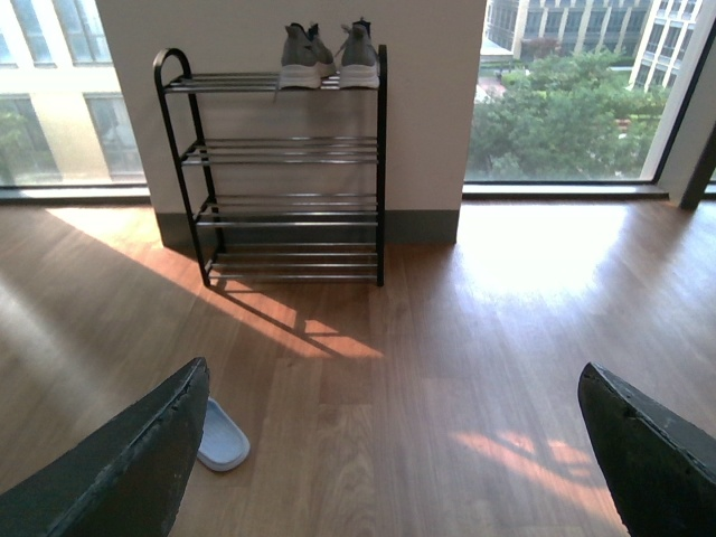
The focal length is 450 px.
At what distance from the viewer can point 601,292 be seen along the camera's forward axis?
3.708 feet

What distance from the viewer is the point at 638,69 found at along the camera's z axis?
1.477 m

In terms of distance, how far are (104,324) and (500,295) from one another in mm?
955

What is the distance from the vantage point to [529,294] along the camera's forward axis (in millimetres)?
1121

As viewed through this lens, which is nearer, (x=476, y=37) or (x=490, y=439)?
(x=490, y=439)

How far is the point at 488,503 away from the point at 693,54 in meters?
1.555

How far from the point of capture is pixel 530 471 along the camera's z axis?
721mm

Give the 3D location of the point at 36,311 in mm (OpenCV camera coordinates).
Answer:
(-782, 91, 1071)

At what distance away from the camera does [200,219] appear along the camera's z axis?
130.7cm

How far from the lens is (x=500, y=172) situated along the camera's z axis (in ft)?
5.498

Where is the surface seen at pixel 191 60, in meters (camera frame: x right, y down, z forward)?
(-0.415, -0.531, 1.102)

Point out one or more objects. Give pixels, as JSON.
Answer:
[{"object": "black-framed rack", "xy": [292, 206]}]

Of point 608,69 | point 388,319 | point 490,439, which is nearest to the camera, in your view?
point 490,439

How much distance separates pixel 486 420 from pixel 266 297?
597mm

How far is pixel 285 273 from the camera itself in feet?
3.980

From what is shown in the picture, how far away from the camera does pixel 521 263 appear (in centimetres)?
125.3

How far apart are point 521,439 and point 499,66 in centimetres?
123.2
